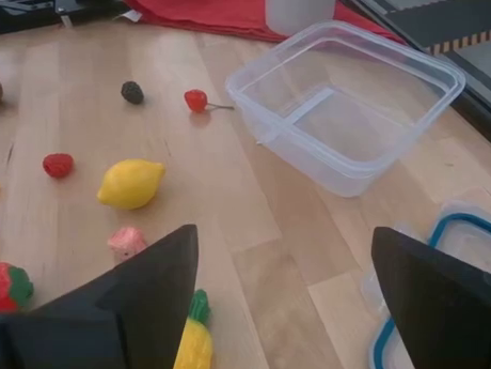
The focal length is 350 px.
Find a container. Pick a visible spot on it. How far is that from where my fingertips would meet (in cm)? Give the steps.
Where the fingertips would meet: at (290, 246), depth ≈ 10.9 cm
Container: at (341, 95), depth ≈ 41.1 cm
Forward = object depth - fingertip depth = 41.1 - 10.9 = 30.2 cm
Right of the fingertips ≈ 8.9 cm
Down from the fingertips ≈ -12.7 cm
Distance = sqrt(forward^2 + right^2 + down^2) = sqrt(30.2^2 + 8.9^2 + (-12.7)^2) = 33.9 cm
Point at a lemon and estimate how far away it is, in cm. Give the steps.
Location: (132, 178)
Edges: (104, 176), (155, 189)
Size in pixels = sqrt((155 - 104)^2 + (189 - 176)^2) = 53 px
Actual size ≈ 4.5 cm
Distance = focal length * actual size / size in pixels = 350 * 4.5 / 53 = 29.7 cm
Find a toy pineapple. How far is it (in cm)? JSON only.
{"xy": [194, 354], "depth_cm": 21.0}
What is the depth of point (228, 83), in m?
0.322
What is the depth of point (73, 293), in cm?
6.3
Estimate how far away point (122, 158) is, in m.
0.364
